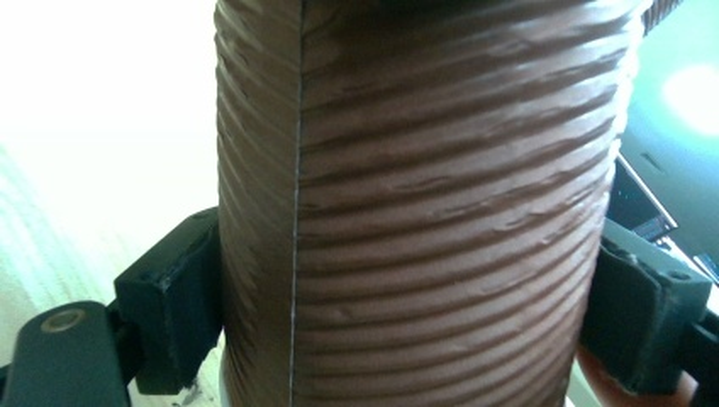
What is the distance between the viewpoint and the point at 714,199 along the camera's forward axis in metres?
2.438

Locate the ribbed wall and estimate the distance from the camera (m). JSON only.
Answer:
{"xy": [424, 211], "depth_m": 0.051}

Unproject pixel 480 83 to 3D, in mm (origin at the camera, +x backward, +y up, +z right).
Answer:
(-47, 15, 16)

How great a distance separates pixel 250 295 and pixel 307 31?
1.68 inches

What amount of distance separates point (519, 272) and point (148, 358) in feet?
0.219

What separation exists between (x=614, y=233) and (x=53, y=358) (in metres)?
0.102

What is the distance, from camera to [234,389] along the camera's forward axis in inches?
2.91

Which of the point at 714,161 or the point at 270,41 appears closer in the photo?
the point at 270,41

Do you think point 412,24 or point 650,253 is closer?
point 412,24

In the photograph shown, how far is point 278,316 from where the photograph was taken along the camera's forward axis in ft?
0.193

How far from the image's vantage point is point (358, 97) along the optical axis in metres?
0.047

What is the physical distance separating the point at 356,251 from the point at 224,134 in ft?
0.096

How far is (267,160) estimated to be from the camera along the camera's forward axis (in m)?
0.053

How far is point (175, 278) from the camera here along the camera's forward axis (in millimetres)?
65

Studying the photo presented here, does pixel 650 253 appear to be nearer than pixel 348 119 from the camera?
No

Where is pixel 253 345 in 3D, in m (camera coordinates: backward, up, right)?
(-0.065, -0.025, -0.019)

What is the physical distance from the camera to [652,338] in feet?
0.214

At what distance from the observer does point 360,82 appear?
46 mm
